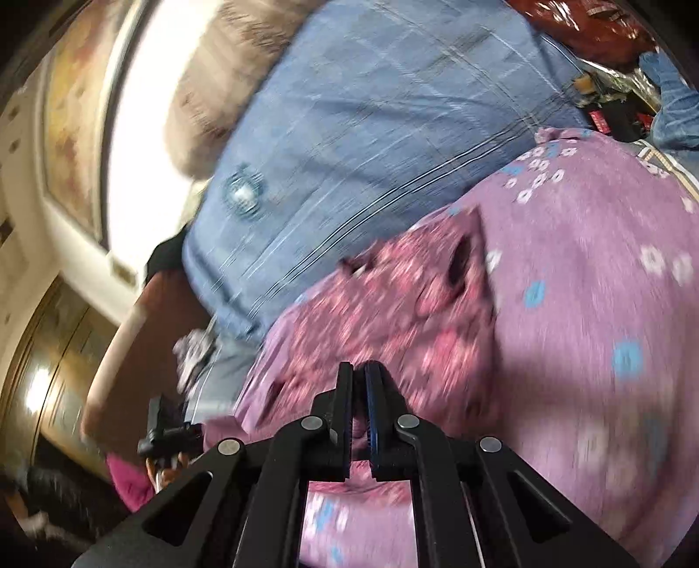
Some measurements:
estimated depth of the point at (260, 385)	58 cm
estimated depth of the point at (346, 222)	49 cm
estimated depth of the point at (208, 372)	74 cm
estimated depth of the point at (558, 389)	13 cm
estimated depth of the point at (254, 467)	6 cm
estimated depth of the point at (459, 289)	27 cm
